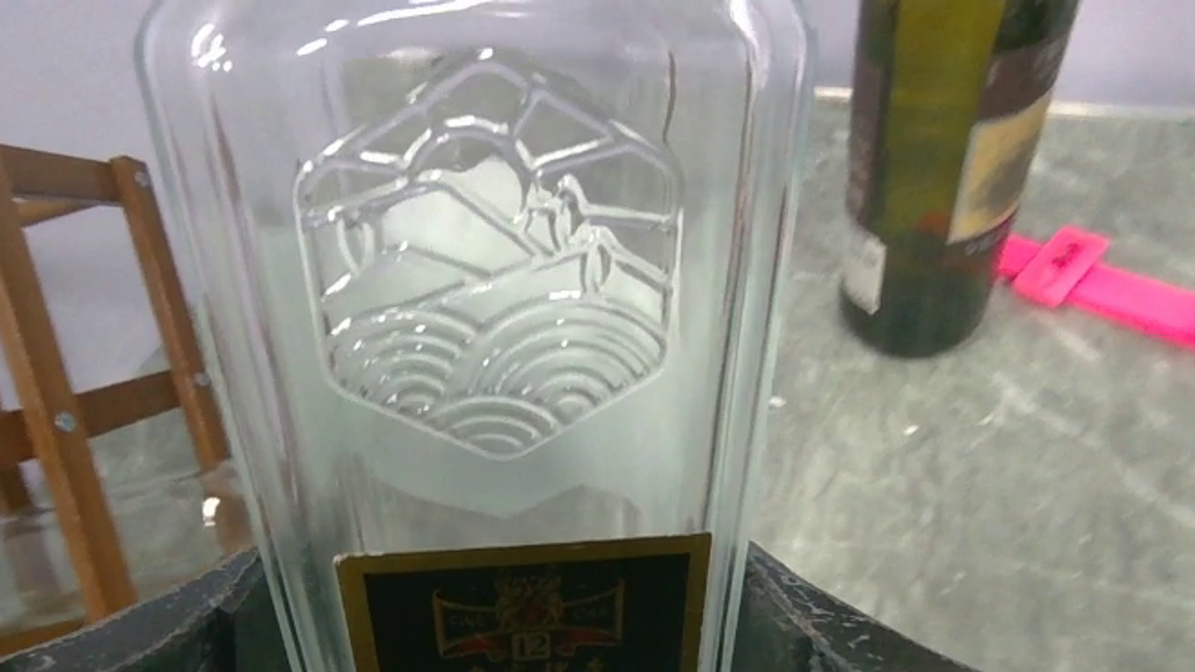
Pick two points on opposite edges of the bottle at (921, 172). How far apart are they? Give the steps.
True span ≈ 6.9 cm
Edges: (851, 167), (1025, 181)
Span in pixels = √((1025 − 851)² + (181 − 167)²) = 175 px
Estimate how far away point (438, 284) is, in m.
0.078
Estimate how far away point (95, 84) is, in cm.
48.8
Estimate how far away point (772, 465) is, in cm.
39.6
